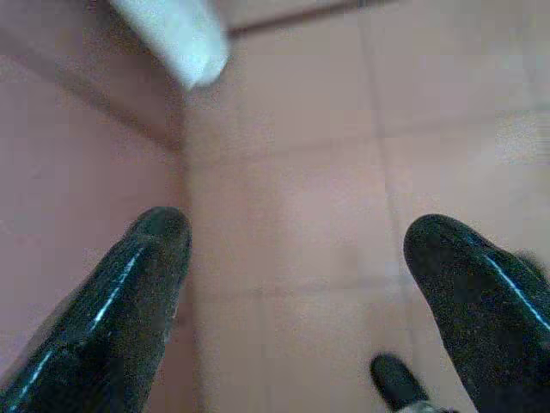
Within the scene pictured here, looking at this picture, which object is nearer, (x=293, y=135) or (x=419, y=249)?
(x=419, y=249)

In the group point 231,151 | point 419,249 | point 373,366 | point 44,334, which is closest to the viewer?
point 44,334

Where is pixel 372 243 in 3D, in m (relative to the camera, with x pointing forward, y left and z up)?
(0.702, -0.190, -0.074)

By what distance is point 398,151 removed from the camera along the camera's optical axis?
731 millimetres

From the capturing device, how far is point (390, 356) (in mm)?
659

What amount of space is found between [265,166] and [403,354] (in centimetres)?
47.1

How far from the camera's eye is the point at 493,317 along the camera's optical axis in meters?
0.07

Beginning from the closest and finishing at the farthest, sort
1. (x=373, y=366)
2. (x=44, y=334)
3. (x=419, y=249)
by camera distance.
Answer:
(x=44, y=334) < (x=419, y=249) < (x=373, y=366)

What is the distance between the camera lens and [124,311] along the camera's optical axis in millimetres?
63

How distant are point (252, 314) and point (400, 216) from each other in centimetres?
36.6

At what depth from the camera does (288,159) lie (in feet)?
2.57

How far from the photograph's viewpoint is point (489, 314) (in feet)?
0.22

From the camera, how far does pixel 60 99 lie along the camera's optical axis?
16.29 inches

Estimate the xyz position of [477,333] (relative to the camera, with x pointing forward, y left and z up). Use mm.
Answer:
(72, -41, -26)

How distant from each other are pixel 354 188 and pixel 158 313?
68.5 cm

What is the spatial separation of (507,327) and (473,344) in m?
0.01

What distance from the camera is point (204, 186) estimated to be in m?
0.81

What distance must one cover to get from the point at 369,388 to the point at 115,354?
2.316 feet

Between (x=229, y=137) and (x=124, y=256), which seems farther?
(x=229, y=137)

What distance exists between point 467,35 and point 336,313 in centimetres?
67.4

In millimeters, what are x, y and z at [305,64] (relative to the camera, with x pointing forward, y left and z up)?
(810, -64, 326)

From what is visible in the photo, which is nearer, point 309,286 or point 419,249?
point 419,249

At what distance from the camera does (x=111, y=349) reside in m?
0.06
